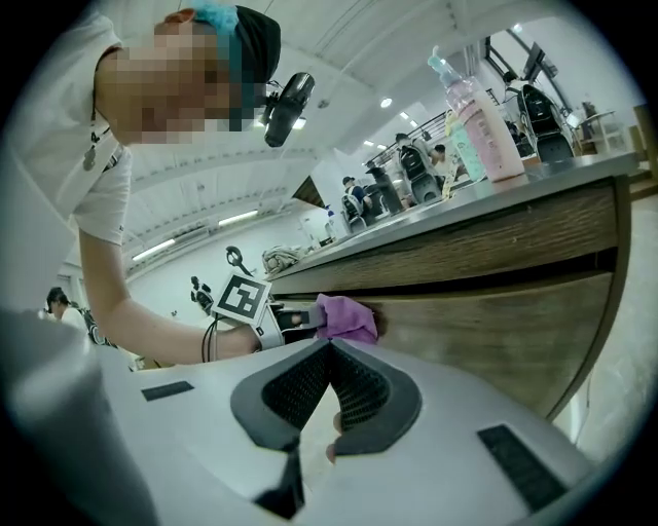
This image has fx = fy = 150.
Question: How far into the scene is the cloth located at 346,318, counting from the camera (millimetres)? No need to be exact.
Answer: 223

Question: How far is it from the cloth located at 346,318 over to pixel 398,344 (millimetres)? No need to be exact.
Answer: 95

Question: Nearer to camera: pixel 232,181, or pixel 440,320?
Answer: pixel 440,320

